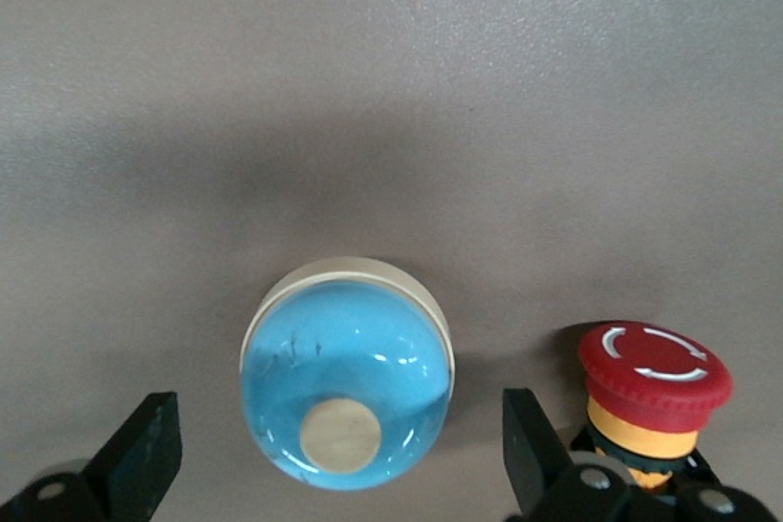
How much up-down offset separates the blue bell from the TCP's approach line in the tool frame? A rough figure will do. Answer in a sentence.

The up/down move of the end effector in its own frame that lines it up with the blue bell is 0.02 metres up.

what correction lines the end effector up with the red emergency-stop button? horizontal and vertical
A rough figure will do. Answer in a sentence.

You point straight at the red emergency-stop button after moving 0.08 metres right and 0.01 metres up.

